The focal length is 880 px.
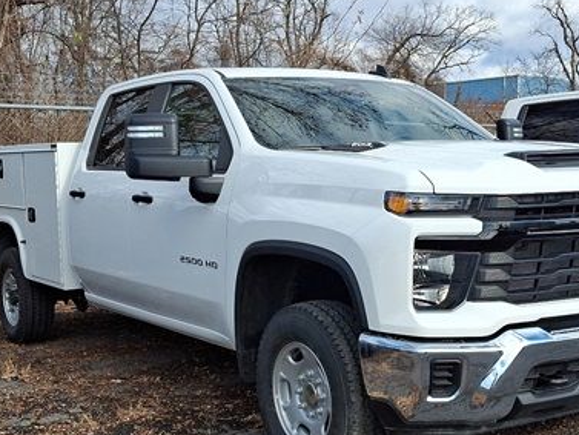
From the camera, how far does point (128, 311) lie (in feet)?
18.5

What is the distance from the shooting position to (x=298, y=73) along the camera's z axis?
522 cm

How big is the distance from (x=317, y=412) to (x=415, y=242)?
1017 mm

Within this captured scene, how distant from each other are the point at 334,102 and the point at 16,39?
742 cm

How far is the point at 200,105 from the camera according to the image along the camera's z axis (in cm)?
502

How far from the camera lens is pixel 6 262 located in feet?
23.9

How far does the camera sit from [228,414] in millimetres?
5094

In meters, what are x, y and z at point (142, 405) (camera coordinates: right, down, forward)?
(-0.89, 1.13, 5.35)

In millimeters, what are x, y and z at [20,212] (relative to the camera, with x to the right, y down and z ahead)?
(-2019, -29, 6872)

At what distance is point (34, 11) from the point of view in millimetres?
12870

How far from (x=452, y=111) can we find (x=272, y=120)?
4.37 feet

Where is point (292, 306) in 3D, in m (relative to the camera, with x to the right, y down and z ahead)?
(0.01, 0.40, 3.95)

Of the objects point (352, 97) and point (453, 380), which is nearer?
point (453, 380)

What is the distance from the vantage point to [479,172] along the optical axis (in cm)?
338

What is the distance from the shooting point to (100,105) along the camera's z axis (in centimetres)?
624

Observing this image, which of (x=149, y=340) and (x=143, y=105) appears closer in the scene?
(x=143, y=105)

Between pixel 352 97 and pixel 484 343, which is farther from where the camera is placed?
pixel 352 97

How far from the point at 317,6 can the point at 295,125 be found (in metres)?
11.5

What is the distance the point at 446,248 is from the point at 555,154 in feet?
2.51

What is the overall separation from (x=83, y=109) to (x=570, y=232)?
6771 mm

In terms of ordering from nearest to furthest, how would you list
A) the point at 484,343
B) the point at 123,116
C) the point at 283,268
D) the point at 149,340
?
the point at 484,343 < the point at 283,268 < the point at 123,116 < the point at 149,340

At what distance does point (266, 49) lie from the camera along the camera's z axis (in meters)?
15.5

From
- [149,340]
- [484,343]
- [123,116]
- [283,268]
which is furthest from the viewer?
[149,340]
